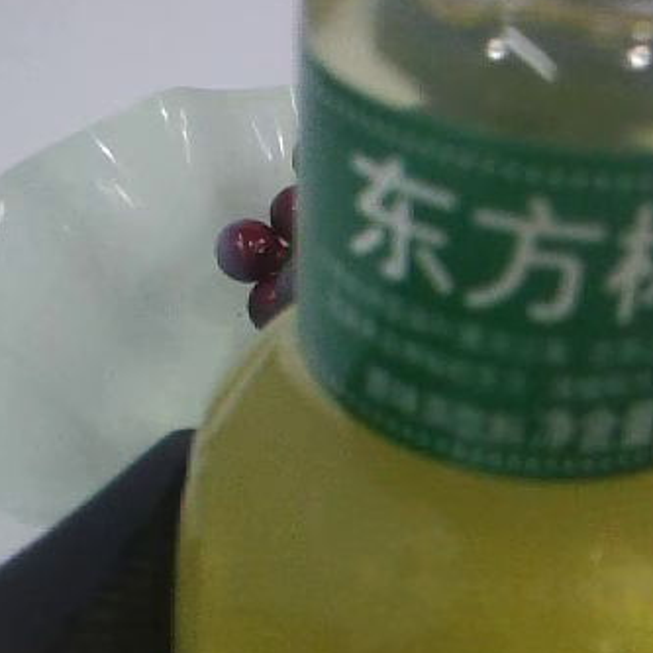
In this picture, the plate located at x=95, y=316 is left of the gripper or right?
Left.
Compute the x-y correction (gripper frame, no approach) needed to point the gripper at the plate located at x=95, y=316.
11.0 cm left, then 4.9 cm down.
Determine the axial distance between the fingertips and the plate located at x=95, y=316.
15.3 cm.
